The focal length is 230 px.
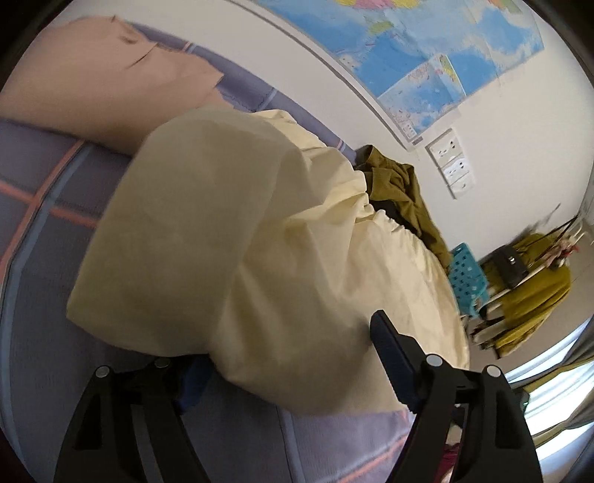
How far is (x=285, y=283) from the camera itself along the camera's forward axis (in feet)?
0.301

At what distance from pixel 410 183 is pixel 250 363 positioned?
409 mm

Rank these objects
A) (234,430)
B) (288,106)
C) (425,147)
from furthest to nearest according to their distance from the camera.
(425,147)
(288,106)
(234,430)

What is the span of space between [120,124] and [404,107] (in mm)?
415

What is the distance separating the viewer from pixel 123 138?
9.7 centimetres

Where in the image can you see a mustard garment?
[535, 297]

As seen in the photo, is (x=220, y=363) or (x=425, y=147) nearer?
(x=220, y=363)

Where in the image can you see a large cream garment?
(267, 238)

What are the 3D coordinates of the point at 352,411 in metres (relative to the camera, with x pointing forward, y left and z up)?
(0.087, -0.028, -0.072)

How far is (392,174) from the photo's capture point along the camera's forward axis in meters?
0.356

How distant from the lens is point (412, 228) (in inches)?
14.23

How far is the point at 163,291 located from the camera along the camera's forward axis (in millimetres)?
64

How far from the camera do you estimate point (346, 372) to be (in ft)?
0.295

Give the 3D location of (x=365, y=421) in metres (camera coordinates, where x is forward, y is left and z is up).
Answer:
(0.123, -0.051, -0.115)

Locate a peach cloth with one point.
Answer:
[93,86]

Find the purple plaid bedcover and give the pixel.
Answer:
(45,260)

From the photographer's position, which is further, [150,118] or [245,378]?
[150,118]

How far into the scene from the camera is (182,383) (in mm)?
61

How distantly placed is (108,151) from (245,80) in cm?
23.3

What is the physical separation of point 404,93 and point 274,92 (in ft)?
0.730

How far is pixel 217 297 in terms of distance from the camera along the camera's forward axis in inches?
2.84
